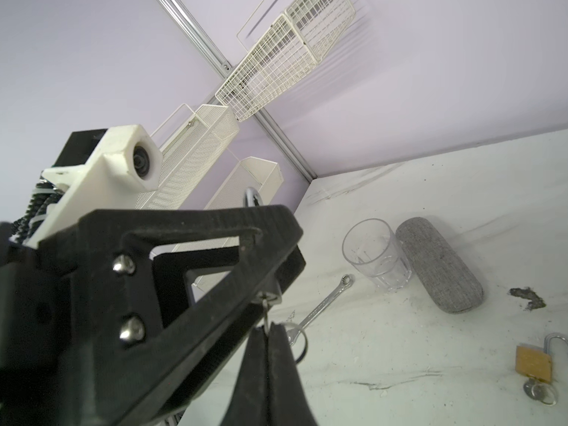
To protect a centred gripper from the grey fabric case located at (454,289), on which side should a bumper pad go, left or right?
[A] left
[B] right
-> [B]
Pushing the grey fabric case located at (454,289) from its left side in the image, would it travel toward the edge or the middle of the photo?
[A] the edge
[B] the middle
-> [A]
